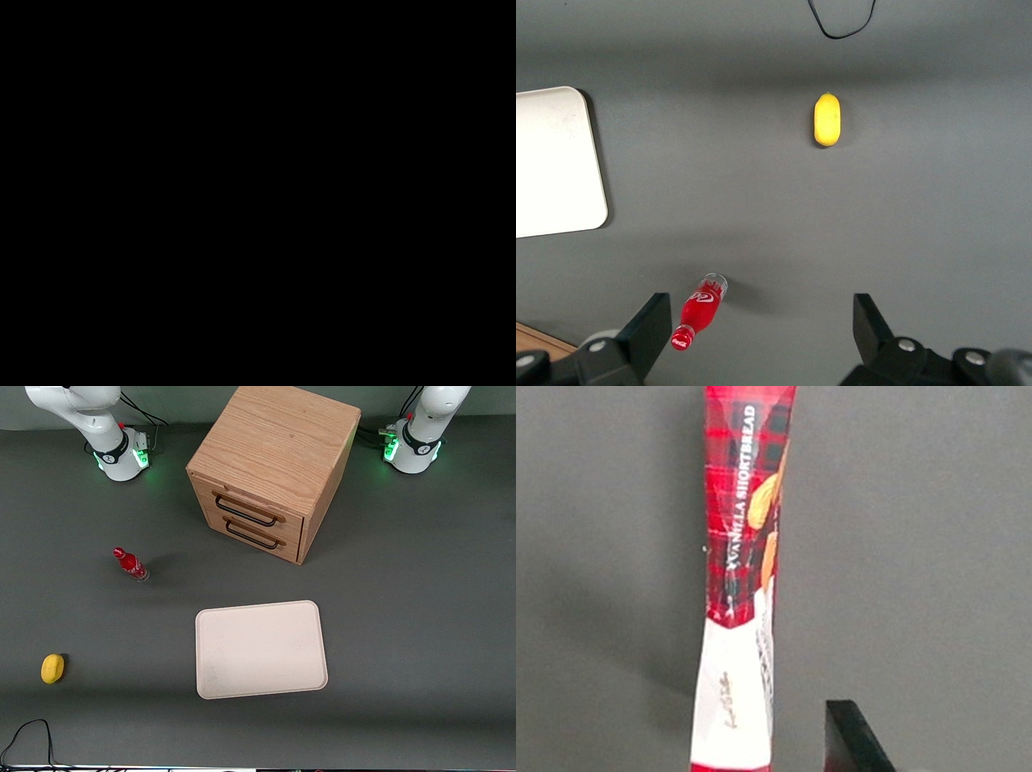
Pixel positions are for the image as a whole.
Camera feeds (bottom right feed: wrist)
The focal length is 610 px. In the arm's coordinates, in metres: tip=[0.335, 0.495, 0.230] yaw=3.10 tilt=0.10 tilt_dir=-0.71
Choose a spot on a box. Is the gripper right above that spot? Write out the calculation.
Box: at (741, 578)
Where the gripper would land: (694, 558)
Offset right in the image ≈ 0.029 m
Offset up in the image ≈ 0.009 m (measured in the arm's xy plane; from this camera angle, the point appears below the landing spot)
Image right, in the arm's axes = (cos(yaw), sin(yaw)) = (cos(3.10), sin(3.10)) = (-0.999, 0.042)
Image up, in the arm's axes = (-sin(yaw), cos(yaw)) = (-0.042, -0.999)
Move = offset right × image right + offset up × image up = 0.029 × (-0.999, 0.042) + 0.009 × (-0.042, -0.999) = (-0.029, -0.008) m
Goal = tip + move = (0.335, 0.495) + (-0.029, -0.008) = (0.306, 0.487) m
Length of the move = √((-0.029)² + (-0.008)²) = 0.030 m
Lined up (within 0.02 m)? 0.030 ≥ 0.02, so no
